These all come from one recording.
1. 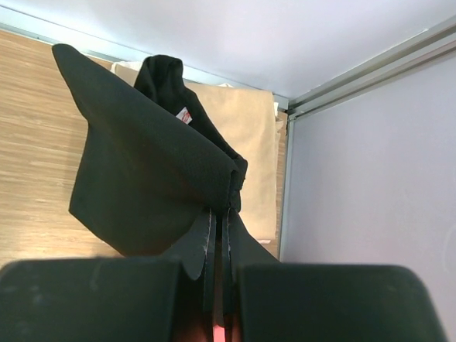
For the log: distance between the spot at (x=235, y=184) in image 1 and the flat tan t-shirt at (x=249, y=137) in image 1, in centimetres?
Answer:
Around 31.9 centimeters
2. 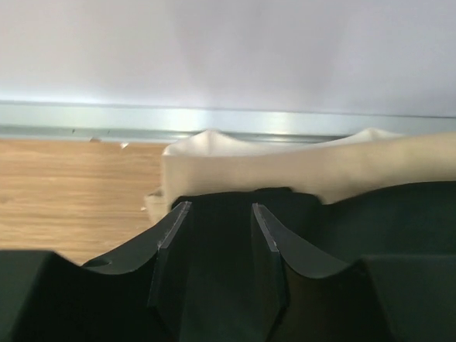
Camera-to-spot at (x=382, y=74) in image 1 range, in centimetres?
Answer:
Around 41.3 centimeters
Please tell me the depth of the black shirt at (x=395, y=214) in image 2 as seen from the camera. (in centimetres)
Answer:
Around 17.9 centimeters
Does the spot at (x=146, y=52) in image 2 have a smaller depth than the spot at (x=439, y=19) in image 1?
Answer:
Yes
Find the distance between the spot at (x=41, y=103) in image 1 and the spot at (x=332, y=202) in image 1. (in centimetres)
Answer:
Around 42.9 centimeters
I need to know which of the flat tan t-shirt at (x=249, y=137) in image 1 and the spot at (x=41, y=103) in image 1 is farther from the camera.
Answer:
The flat tan t-shirt at (x=249, y=137) in image 1
